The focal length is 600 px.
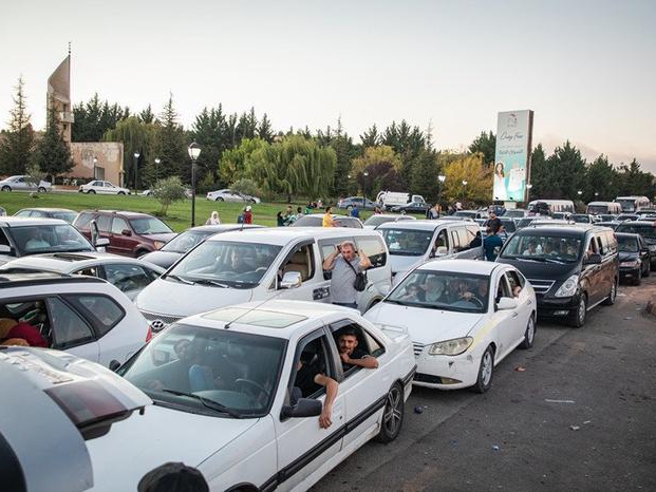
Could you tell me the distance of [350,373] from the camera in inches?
209

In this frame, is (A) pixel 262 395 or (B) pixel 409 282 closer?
(A) pixel 262 395

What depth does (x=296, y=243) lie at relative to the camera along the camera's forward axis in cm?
908

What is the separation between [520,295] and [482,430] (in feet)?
11.7

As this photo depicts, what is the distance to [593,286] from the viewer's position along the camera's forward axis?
1272cm

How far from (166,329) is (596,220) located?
118 feet

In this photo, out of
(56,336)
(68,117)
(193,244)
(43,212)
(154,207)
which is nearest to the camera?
(56,336)

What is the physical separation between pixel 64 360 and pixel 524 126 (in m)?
56.8

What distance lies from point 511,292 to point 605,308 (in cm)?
637

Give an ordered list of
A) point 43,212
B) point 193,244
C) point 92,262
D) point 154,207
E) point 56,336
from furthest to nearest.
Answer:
point 154,207 → point 43,212 → point 193,244 → point 92,262 → point 56,336

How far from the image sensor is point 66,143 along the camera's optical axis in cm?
6523

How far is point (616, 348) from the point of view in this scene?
34.4ft

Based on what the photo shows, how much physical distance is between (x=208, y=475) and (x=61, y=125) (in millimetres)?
69716

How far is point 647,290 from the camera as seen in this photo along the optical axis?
17.5 meters

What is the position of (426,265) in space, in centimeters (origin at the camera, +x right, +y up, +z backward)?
(157, -31, -954)

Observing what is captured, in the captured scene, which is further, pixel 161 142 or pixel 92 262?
pixel 161 142

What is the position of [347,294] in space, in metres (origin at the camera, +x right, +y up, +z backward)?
(0.28, -0.71, -8.80)

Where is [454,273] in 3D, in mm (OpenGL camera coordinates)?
(1922, -424, -9063)

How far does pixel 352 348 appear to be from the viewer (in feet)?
18.2

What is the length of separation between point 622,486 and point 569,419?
163 centimetres

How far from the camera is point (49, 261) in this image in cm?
876

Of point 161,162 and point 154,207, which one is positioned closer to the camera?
point 154,207

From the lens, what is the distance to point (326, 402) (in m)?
4.76
